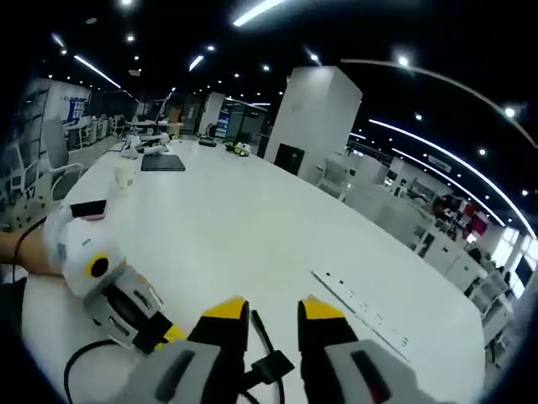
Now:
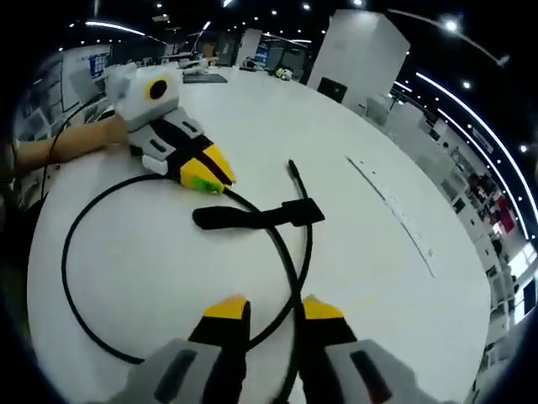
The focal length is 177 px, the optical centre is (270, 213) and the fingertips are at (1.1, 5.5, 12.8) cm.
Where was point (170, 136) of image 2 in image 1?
[127, 312]
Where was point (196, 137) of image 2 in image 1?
[153, 316]
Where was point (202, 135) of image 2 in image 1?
[158, 312]
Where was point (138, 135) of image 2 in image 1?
[94, 309]
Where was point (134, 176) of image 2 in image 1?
[101, 339]
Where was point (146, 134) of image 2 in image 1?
[102, 308]
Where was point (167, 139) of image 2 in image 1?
[126, 317]
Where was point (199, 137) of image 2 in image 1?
[156, 316]
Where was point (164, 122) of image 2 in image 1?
[116, 289]
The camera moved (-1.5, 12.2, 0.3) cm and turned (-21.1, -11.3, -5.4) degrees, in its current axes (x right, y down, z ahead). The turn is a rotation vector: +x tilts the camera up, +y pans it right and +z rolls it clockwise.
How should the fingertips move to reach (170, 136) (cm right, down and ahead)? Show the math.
In image 1: (127, 312)
Lens distortion: too large to triangulate
Depth by eye ≈ 16.2 cm
Right of the camera ≈ -11.3 cm
Down from the camera ≈ -8.7 cm
Offset = (right, down, depth) − fingertips = (-11.3, -8.7, 16.2) − (1.1, 5.5, 12.8) = (-12.4, -14.2, 3.4) cm
Would closing now pinch that exact spot? no
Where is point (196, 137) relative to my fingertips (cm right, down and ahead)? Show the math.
In image 1: (153, 316)
Lens distortion: too large to triangulate
Depth by eye ≈ 17.5 cm
Right of the camera ≈ -8.4 cm
Down from the camera ≈ -8.6 cm
Offset = (right, down, depth) − fingertips = (-8.4, -8.6, 17.5) − (1.1, 5.5, 12.8) = (-9.5, -14.1, 4.7) cm
Would closing now pinch that exact spot? no
